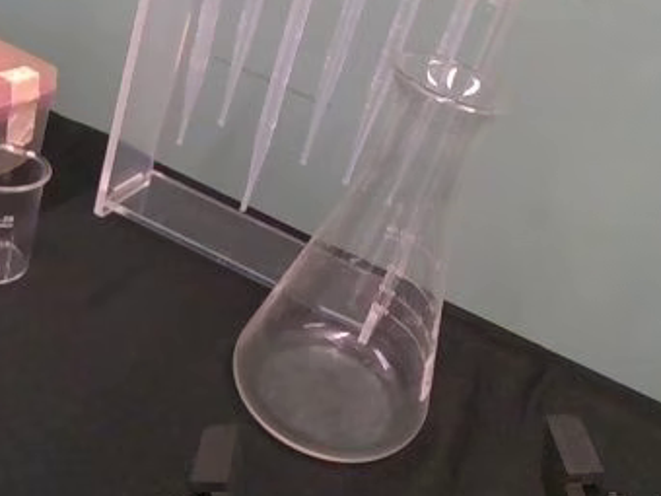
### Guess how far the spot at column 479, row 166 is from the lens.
About 25.7 inches.

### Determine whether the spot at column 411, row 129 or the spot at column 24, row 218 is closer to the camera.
It's the spot at column 411, row 129.

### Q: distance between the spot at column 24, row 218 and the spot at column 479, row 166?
16.7 inches or so.

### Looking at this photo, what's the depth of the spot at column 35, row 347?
12.1 inches.

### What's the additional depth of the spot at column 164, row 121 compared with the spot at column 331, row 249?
About 4.9 inches further away.

